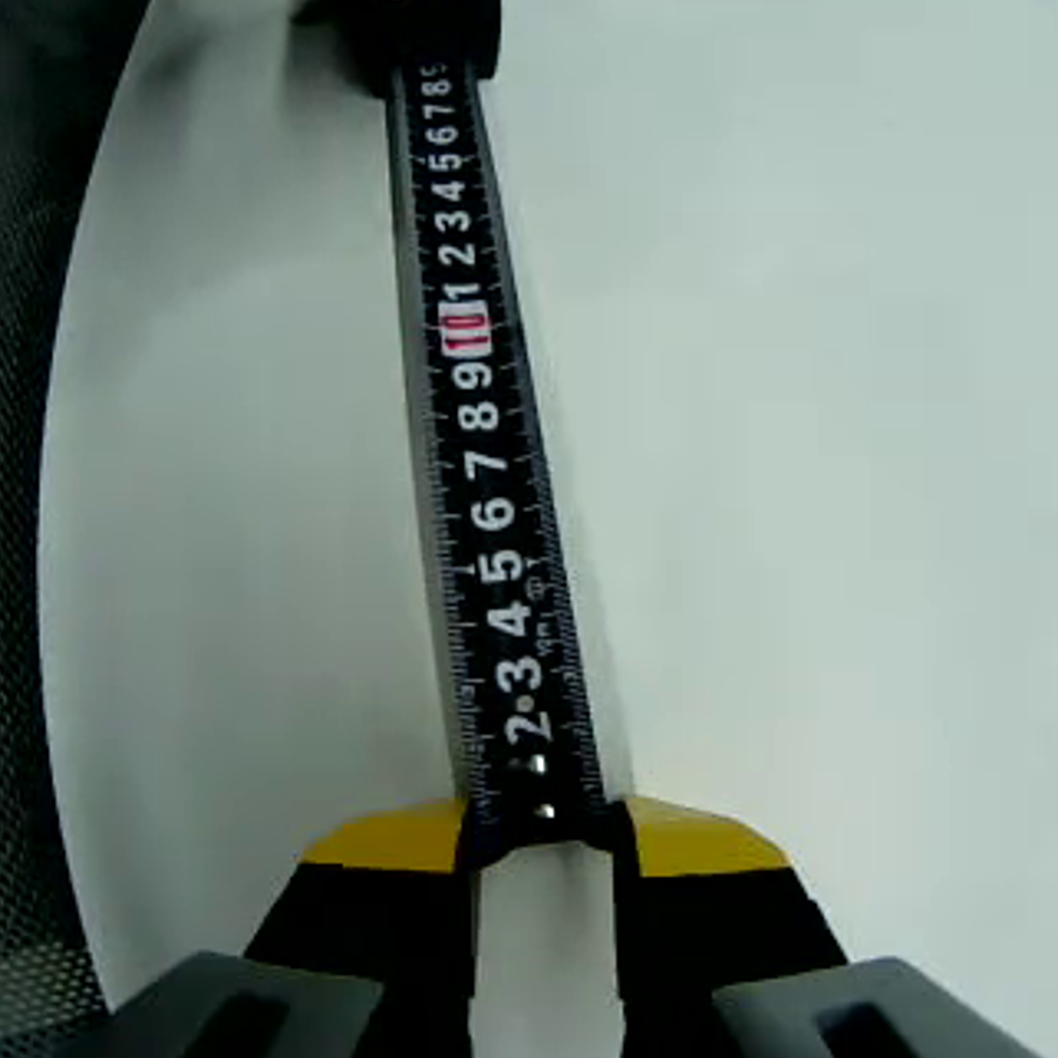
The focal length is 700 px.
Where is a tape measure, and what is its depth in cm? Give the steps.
Location: (496, 568)
Opposite edges: (418, 469), (543, 452)
Size in pixels = √((543 − 418)² + (469 − 452)²) = 126 px
Physical size ≈ 2.4 cm
Distance = focal length × physical size ÷ size in pixels = 700 × 2.4 ÷ 126 = 13.3 cm
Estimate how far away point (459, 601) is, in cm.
12.6
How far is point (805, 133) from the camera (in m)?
0.165
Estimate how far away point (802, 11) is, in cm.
18.2
